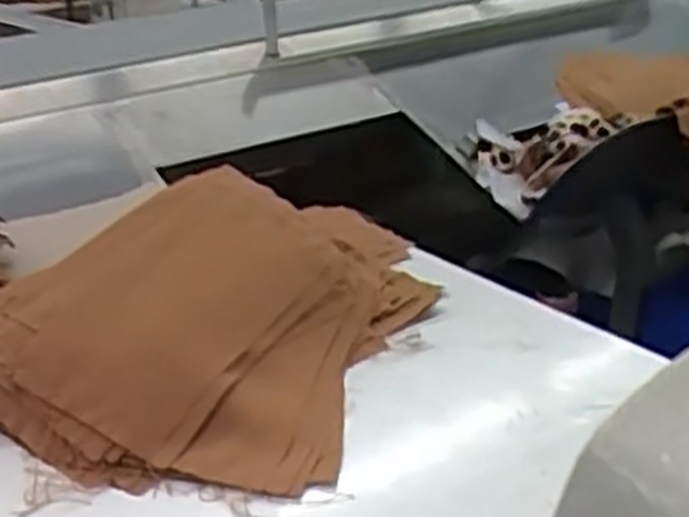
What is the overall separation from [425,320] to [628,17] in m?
1.092

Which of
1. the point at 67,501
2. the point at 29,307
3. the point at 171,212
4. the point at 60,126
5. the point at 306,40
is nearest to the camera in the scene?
the point at 67,501

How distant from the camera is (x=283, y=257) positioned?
554mm

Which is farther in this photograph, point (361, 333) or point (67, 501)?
point (361, 333)

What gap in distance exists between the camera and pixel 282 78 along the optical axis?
1.138 m

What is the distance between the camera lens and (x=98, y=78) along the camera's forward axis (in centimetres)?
107.8

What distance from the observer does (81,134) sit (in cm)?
95.6

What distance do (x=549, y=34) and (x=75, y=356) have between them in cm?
109.1

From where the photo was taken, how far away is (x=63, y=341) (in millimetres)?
475

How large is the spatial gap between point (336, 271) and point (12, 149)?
0.493m

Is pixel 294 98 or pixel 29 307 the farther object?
pixel 294 98

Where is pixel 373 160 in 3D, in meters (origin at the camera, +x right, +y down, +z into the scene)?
(0.032, -0.121, 1.149)

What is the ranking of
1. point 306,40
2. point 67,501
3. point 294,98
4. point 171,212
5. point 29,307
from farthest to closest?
point 306,40
point 294,98
point 171,212
point 29,307
point 67,501

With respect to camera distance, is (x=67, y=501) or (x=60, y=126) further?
(x=60, y=126)

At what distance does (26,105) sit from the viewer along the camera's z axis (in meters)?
0.931

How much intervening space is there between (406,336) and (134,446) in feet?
0.666

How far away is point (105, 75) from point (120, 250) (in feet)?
1.966

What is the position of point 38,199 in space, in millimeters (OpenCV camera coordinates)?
(-304, -60, 866)

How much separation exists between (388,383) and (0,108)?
607 mm

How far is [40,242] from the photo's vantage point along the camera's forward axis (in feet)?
2.827

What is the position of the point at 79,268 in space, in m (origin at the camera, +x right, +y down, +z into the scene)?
(-0.157, 0.005, 0.515)

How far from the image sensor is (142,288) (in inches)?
19.47

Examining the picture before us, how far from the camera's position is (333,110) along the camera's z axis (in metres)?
1.129
